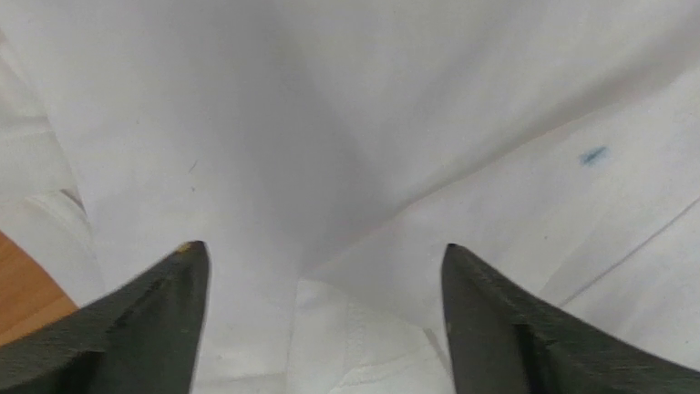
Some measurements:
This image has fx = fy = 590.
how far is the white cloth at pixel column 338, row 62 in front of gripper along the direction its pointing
8.2cm
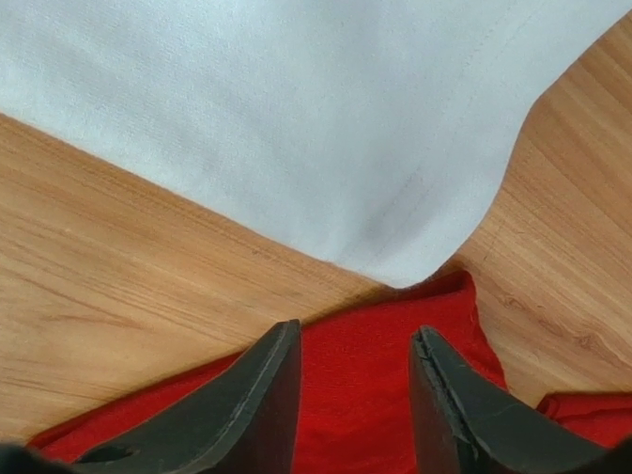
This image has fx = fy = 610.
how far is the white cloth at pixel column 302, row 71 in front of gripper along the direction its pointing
4.4cm
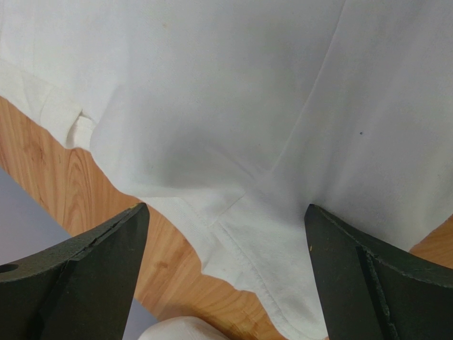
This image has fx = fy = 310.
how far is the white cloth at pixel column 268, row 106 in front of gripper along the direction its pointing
3.0cm
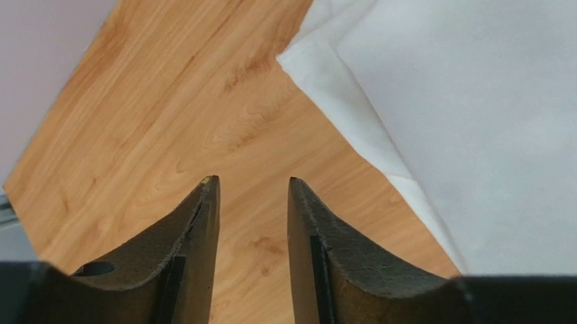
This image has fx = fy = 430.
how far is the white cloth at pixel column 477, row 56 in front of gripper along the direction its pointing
7.5cm
